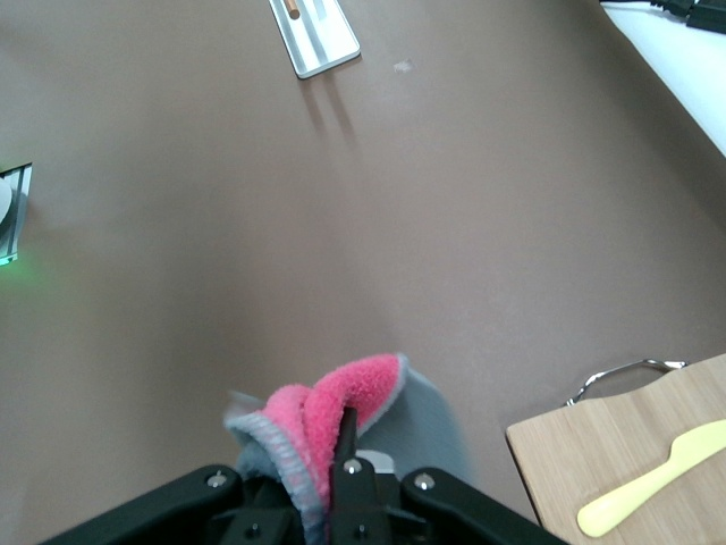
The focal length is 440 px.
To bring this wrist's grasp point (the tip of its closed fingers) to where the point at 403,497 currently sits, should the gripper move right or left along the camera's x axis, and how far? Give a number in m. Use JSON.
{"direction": "right", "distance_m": 0.020}

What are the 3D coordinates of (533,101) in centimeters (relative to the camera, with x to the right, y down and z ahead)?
(21.6, -22.2, 56.2)

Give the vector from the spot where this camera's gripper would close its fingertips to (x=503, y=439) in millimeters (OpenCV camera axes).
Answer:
(140, 96, 248)

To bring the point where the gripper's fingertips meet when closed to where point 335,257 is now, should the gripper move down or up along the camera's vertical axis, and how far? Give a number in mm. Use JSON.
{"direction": "up", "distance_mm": 80}

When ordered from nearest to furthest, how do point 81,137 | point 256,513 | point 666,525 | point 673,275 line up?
point 256,513 < point 666,525 < point 673,275 < point 81,137

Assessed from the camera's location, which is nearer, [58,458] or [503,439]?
[503,439]

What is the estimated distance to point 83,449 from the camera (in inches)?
19.77

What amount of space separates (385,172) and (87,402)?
0.463 m

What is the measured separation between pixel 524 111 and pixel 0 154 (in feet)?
2.846

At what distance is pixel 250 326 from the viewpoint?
1.704ft

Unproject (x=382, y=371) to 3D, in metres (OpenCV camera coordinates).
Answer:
(0.006, 0.036, 0.161)

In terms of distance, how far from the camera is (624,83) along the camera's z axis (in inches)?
21.39

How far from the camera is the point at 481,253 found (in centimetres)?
49.3

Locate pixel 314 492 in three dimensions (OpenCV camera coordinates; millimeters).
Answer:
(-13, 55, 111)

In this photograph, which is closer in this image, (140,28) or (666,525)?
(666,525)

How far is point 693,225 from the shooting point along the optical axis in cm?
45.3

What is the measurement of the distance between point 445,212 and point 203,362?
33.5cm

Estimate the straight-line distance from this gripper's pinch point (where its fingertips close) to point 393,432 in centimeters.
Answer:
2.8

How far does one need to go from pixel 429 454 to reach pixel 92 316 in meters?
0.546

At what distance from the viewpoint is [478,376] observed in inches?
17.34

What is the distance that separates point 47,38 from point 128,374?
78.8 cm

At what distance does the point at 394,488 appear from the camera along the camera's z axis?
115 millimetres

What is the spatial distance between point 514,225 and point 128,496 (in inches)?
20.37

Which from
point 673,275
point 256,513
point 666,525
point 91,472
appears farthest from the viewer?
point 91,472

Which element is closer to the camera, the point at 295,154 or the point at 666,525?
the point at 666,525

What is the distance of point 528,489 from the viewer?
0.385 metres

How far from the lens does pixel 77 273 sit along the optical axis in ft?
2.009
